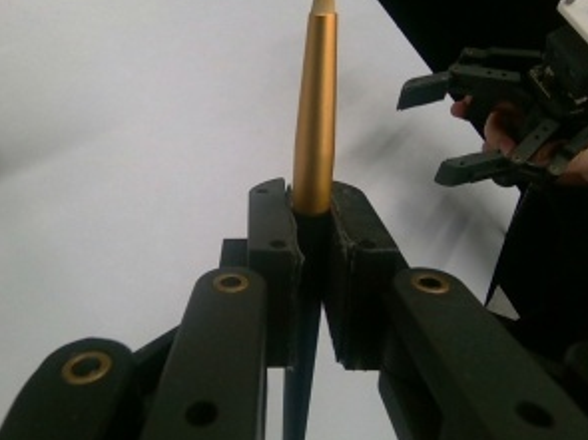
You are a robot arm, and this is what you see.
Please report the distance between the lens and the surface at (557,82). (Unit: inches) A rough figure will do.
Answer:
Around 12 inches
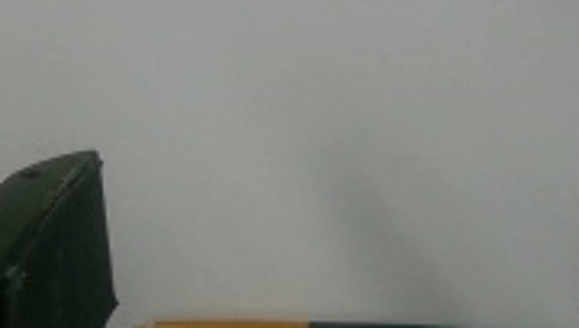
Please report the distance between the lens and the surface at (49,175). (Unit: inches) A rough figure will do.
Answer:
Around 4 inches
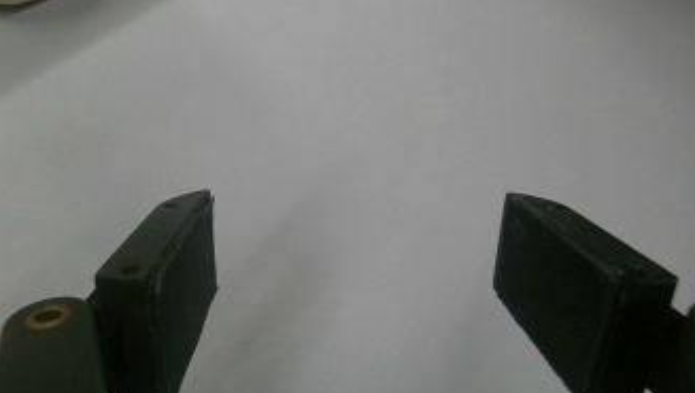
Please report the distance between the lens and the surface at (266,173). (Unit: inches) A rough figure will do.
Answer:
Around 7 inches
